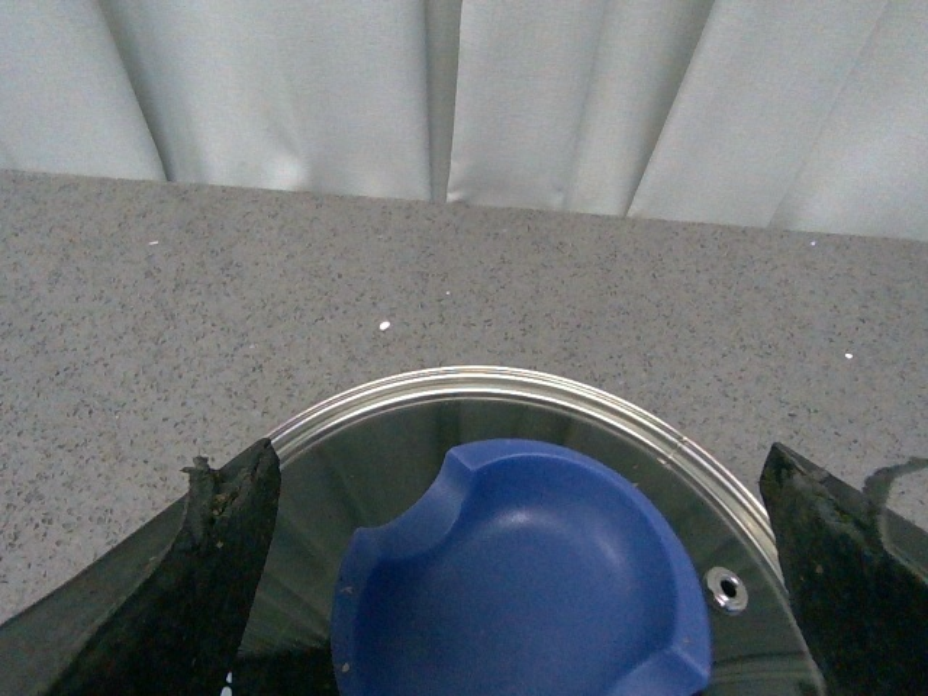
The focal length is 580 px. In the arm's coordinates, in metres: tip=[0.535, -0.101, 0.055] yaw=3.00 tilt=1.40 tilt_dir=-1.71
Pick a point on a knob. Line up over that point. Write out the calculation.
Knob: pixel (522, 567)
Spot straight below the gripper: (520, 473)
Error right in the picture ≈ 0.001 m
Error up in the picture ≈ -0.013 m
Picture right, in the arm's axes = (cos(yaw), sin(yaw)) = (cos(3.00), sin(3.00)) = (-0.990, 0.141)
Picture up, in the arm's axes = (-sin(yaw), cos(yaw)) = (-0.141, -0.990)
Move = error right * picture right + error up * picture up = 0.001 * (-0.990, 0.141) + (-0.013) * (-0.141, -0.990) = (0.001, 0.013) m
Goal = tip + move = (0.535, -0.101) + (0.001, 0.013) = (0.536, -0.088) m
Distance to move = sqrt(0.001^2 + 0.013^2) = 0.013 m
Lined up to begin with (within 0.02 m)? 0.013 < 0.02, so yes
